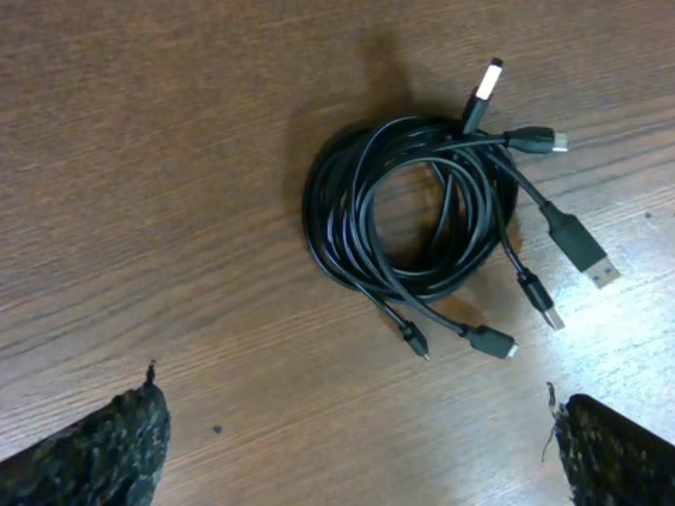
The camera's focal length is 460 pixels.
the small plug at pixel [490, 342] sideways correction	5.6 cm right
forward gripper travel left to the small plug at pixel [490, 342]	10.7 cm
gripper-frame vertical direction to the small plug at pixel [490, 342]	down
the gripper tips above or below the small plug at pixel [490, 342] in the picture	below
